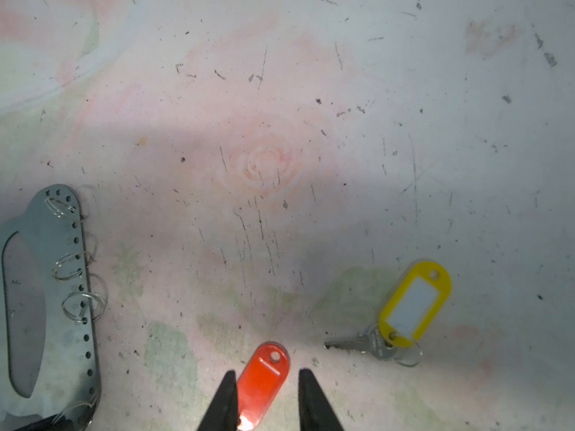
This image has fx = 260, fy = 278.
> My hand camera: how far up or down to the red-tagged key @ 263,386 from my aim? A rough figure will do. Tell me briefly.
I'd say 5 centimeters down.
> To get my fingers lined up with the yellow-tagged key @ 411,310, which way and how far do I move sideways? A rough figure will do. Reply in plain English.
8 centimeters to the right to line up with the yellow-tagged key @ 411,310.
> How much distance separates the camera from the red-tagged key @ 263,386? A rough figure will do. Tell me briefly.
Looks like 15 centimeters.
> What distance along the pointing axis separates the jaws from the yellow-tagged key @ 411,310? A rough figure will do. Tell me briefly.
Approximately 5 centimeters.
